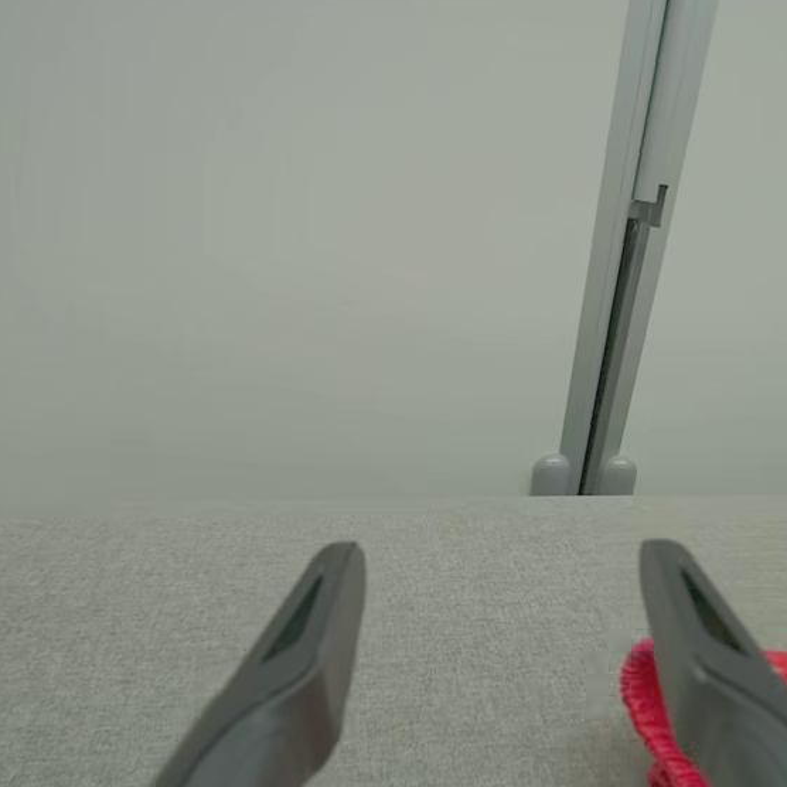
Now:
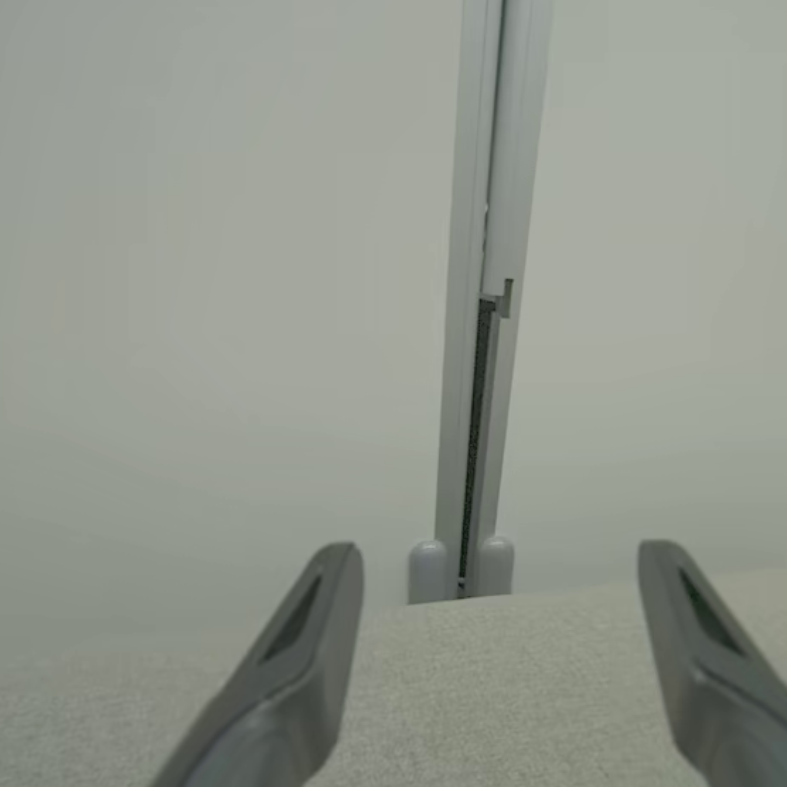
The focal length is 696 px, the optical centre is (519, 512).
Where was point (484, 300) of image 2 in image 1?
[635, 208]
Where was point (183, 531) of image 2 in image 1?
[326, 423]
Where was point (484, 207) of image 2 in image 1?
[645, 107]
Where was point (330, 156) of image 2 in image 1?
[498, 47]
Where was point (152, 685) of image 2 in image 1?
[340, 531]
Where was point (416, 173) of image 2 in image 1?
[581, 68]
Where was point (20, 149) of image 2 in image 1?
[206, 30]
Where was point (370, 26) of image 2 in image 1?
out of view
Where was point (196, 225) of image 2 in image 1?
[363, 115]
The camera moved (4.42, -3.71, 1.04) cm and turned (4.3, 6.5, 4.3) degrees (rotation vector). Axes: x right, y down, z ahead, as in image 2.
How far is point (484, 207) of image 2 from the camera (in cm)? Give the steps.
In image 1: (645, 107)
Lens distortion: small
Corrected for the turn = (645, 107) rotated by (-4.3, -6.5, -4.3) degrees = (534, 173)
Disparity in x = 534 - 484 = 50 px
Pixels from centre = 534 - 519 = 15 px
Depth = (focal length * move right - pixels from centre * move ahead) / disparity = (696 * 4.42 - 15 * 1.04) / 50 = (3076.32 - 15.6) / 50 = 3060.72 / 50 = 61.2 cm
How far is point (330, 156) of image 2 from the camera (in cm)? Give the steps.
In image 1: (498, 47)
Lens distortion: too large to triangulate
Depth by eye: about 53.9 cm
